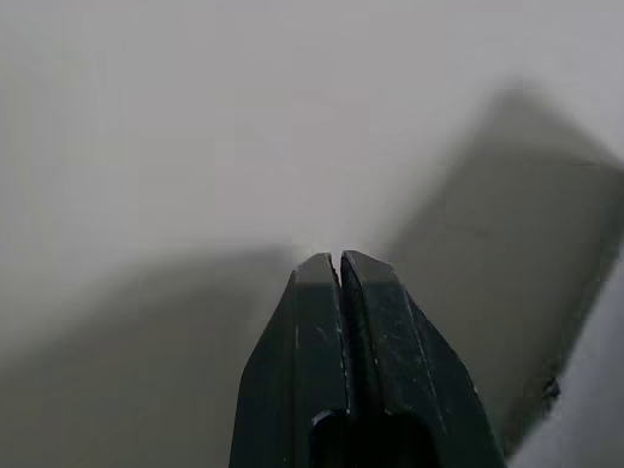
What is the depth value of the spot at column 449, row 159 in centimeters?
about 15.3 cm
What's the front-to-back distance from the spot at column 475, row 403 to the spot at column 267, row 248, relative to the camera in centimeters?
about 5.9 cm
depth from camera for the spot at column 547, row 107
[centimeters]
about 17.4 cm
